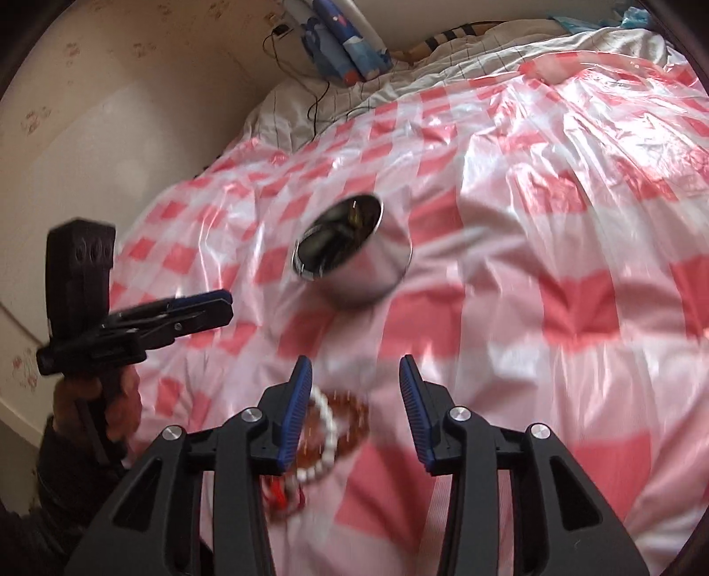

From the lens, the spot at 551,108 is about 22 cm away.
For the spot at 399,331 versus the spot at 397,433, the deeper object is the spot at 399,331.
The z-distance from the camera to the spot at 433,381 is 14 cm.
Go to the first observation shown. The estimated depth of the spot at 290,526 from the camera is 12 cm.
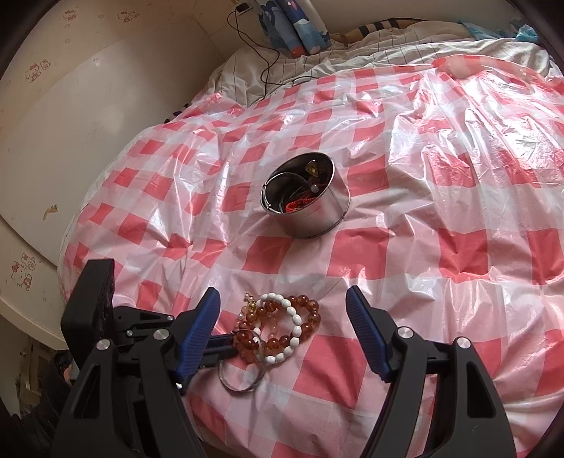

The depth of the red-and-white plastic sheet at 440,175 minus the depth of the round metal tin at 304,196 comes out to -9 cm.
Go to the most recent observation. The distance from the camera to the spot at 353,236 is 21 cm.
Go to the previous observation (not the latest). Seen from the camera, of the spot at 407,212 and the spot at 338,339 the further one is the spot at 407,212.
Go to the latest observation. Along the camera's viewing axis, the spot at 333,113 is 38 cm out.
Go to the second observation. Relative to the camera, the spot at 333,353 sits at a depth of 15 cm.
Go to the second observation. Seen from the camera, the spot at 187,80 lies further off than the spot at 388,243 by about 58 cm.
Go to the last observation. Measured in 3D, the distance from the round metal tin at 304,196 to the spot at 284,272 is 10 cm.
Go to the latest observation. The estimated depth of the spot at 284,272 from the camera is 23 cm.
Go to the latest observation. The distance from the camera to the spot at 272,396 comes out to 15 cm.
